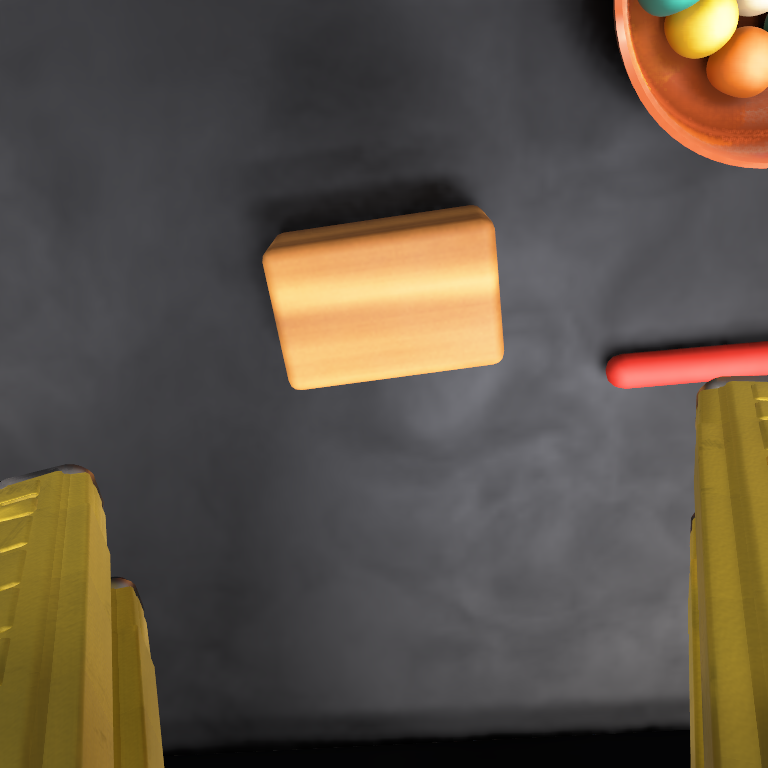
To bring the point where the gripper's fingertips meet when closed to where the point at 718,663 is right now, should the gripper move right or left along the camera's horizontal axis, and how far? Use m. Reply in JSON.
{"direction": "right", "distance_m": 0.033}

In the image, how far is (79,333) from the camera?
30.3 cm

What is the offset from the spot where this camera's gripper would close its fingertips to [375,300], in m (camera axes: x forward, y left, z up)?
(0.112, 0.007, 0.059)

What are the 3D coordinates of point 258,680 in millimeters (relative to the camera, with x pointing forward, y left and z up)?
(391, 74, -176)

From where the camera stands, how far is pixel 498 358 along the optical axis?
0.267 m

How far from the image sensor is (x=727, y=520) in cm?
9.2

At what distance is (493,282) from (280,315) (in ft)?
0.275

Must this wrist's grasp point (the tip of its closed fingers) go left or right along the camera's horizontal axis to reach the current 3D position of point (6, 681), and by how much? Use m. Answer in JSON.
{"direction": "left", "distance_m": 0.051}

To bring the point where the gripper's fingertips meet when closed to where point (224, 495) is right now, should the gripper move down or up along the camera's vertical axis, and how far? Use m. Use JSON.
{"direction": "down", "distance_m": 0.030}

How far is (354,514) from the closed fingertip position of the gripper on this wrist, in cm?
20.5

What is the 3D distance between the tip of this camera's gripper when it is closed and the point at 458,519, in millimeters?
209

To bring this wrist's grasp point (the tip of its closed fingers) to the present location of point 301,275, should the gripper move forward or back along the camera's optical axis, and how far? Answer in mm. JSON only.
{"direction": "forward", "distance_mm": 108}

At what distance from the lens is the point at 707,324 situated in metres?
0.303

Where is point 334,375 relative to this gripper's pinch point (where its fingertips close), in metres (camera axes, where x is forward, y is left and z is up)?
(0.125, 0.024, 0.030)

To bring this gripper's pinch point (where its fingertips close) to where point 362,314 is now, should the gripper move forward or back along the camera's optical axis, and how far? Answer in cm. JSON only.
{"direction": "forward", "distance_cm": 11.4}

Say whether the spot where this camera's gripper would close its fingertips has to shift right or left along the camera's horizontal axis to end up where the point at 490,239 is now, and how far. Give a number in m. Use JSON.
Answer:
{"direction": "right", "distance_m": 0.037}

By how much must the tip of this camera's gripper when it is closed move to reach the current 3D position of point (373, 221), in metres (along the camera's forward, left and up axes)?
(0.129, 0.008, 0.094)

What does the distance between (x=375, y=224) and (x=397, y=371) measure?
60mm

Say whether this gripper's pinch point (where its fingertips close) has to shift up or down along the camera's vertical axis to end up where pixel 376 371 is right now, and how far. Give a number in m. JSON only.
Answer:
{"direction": "up", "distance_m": 0.032}

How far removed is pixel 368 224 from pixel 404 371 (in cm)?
6.2
